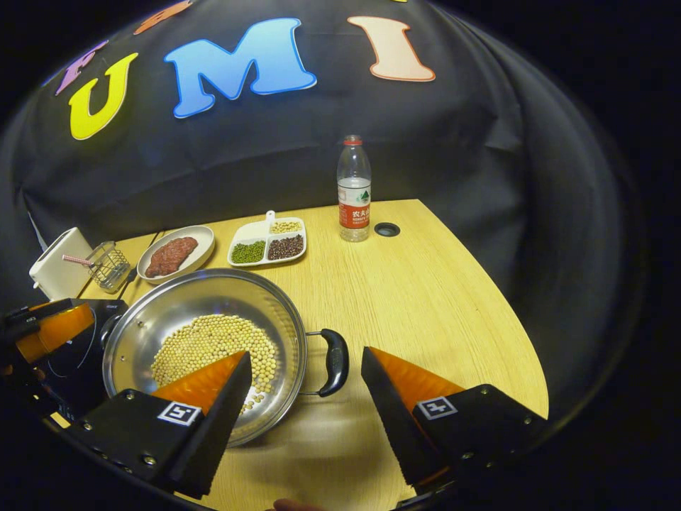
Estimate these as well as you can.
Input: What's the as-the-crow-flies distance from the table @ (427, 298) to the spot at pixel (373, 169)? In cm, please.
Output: About 37.2 centimeters apart.
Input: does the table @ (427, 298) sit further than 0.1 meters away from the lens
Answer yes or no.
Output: Yes.
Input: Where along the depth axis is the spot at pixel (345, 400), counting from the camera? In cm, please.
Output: It's 20.4 centimeters away.
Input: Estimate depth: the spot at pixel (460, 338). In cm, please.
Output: 25.9 centimeters or so.
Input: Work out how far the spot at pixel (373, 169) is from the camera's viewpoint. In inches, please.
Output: The depth is 20.7 inches.
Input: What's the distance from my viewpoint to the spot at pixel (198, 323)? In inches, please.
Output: It's 11.4 inches away.
